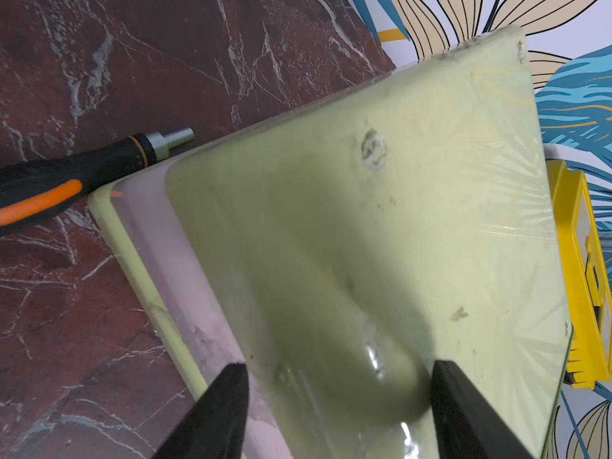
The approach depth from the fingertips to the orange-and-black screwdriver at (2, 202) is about 9.1cm.
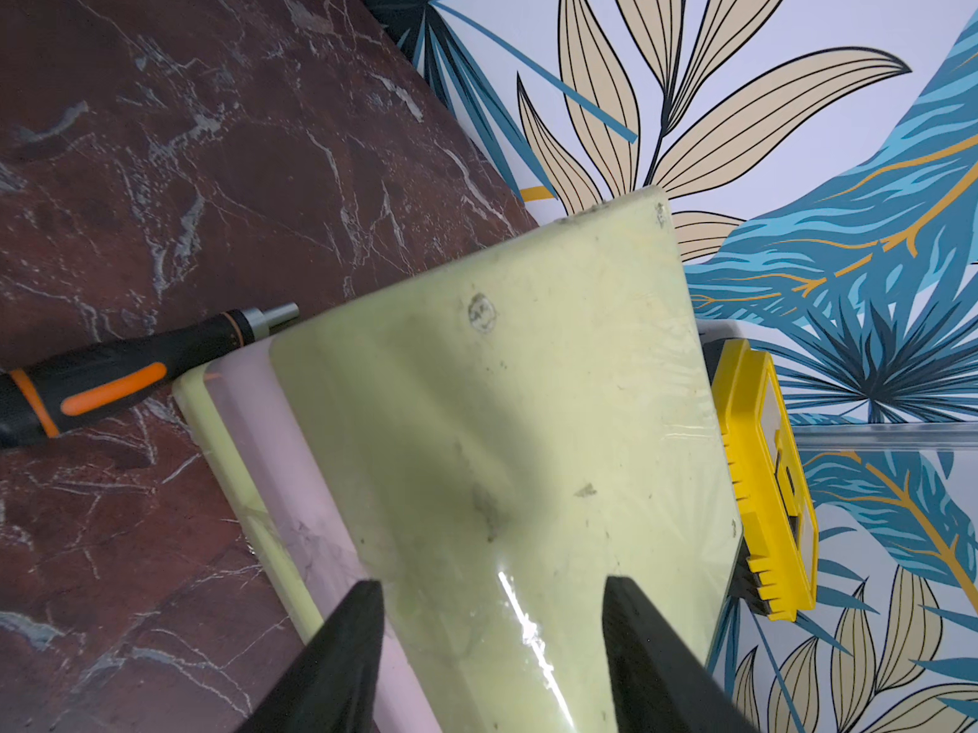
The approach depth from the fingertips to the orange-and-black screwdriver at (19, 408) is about 8.9cm.
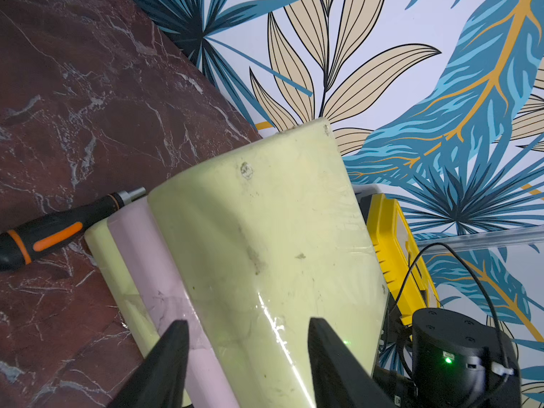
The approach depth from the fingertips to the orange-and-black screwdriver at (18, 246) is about 10.2cm.
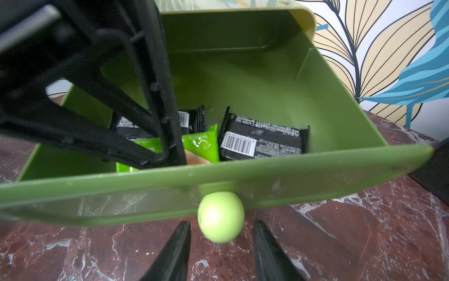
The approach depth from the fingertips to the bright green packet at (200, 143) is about 3.4cm.
